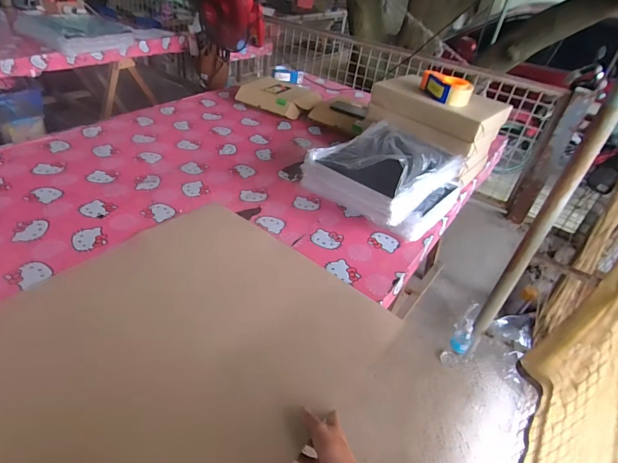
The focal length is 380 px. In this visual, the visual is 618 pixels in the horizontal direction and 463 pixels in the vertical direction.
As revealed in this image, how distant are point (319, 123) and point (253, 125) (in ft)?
0.924

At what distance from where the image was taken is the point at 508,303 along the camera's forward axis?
2.189 metres

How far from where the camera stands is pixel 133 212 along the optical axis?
3.312 feet

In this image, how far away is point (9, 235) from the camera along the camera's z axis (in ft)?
2.917

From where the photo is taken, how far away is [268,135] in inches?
59.48

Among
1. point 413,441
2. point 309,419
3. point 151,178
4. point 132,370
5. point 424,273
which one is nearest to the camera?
point 309,419

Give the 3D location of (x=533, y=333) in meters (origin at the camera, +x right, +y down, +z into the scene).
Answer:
(1.130, 0.516, 1.910)

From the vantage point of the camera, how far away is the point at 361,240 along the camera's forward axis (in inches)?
40.23

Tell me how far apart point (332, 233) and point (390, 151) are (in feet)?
0.898

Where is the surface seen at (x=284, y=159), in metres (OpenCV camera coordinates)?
(-0.087, -0.255, 1.340)

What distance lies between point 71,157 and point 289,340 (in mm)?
996

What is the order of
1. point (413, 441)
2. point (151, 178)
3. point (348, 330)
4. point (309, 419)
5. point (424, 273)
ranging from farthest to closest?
1. point (424, 273)
2. point (413, 441)
3. point (151, 178)
4. point (348, 330)
5. point (309, 419)

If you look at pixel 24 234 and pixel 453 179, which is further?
pixel 453 179

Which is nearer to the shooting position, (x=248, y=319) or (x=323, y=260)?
(x=248, y=319)

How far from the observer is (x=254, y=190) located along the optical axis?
3.820 ft

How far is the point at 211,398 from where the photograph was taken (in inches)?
24.31

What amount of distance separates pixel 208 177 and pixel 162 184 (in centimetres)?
14.0

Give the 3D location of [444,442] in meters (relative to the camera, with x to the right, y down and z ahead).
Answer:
(0.554, 0.861, 1.544)

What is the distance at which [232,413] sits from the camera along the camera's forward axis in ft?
1.992

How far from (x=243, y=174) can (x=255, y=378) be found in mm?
748

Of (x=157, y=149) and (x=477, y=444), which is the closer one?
(x=157, y=149)

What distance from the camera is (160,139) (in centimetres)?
137.2

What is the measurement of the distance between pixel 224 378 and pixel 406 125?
100.2 cm
